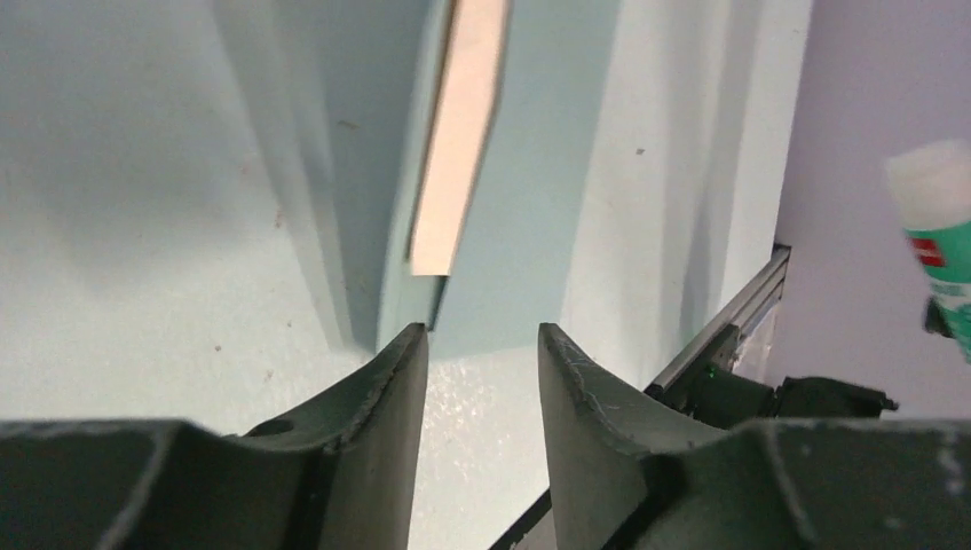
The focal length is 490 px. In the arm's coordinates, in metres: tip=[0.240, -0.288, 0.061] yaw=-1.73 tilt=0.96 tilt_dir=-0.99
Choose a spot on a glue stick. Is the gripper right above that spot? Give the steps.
Glue stick: at (929, 174)
Where the gripper would land: (380, 298)
Offset right in the picture ≈ 0.072 m
Offset up in the picture ≈ 0.050 m
Picture right, in the arm's axes = (cos(yaw), sin(yaw)) = (cos(-1.73), sin(-1.73)) = (-0.159, -0.987)
Picture up, in the arm's axes = (-sin(yaw), cos(yaw)) = (0.987, -0.159)
Move = offset right × picture right + offset up × picture up = 0.072 × (-0.159, -0.987) + 0.050 × (0.987, -0.159) = (0.038, -0.079) m
Target = tip + move = (0.240, -0.288) + (0.038, -0.079) = (0.278, -0.367) m
Distance to move = √(0.038² + (-0.079)²) = 0.088 m
Lined up (within 0.02 m)? 0.088 ≥ 0.02, so no
